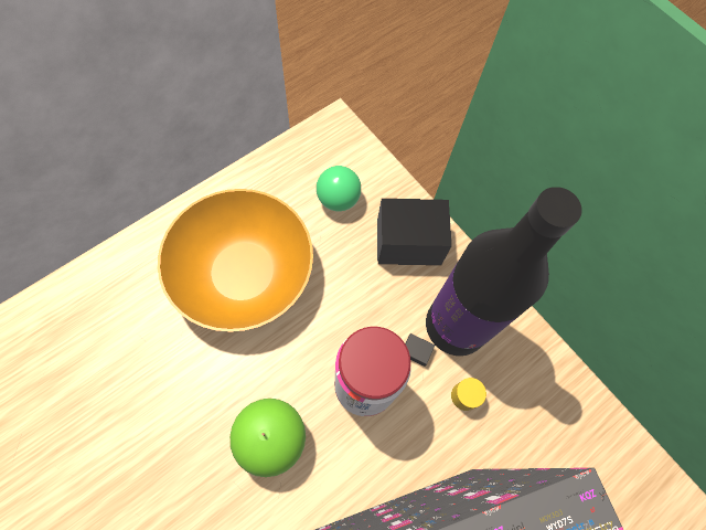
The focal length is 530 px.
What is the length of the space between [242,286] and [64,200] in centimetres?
37.1

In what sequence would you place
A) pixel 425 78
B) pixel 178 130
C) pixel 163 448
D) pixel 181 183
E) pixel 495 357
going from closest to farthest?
pixel 163 448, pixel 495 357, pixel 178 130, pixel 181 183, pixel 425 78

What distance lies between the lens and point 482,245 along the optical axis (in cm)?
43.7

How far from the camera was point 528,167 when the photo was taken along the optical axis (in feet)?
3.51

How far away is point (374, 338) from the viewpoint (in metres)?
0.47

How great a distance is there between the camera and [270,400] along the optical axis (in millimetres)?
538

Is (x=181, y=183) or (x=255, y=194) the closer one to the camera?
(x=255, y=194)

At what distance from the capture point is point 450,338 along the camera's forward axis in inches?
22.17

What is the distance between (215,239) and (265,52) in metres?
0.36

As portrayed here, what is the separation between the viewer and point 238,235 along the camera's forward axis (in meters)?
0.65

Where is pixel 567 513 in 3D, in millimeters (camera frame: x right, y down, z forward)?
(121, 140, 296)

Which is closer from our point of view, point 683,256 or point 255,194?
point 255,194

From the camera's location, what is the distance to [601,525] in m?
0.29

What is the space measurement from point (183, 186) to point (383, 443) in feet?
2.04

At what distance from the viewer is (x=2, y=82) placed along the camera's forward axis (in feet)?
1.95

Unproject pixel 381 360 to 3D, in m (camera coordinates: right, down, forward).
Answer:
(0.025, 0.085, 0.467)

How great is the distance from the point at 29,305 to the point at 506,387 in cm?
56.4
